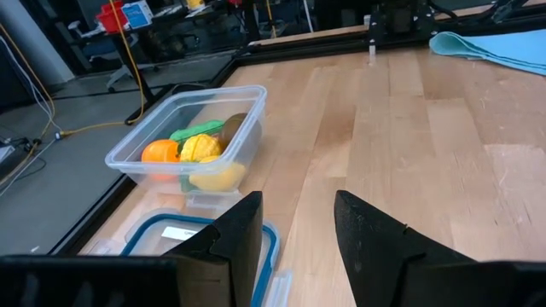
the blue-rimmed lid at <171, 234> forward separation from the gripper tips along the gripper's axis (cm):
14.6
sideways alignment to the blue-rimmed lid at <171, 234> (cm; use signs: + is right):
-12.0
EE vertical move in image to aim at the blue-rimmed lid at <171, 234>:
down
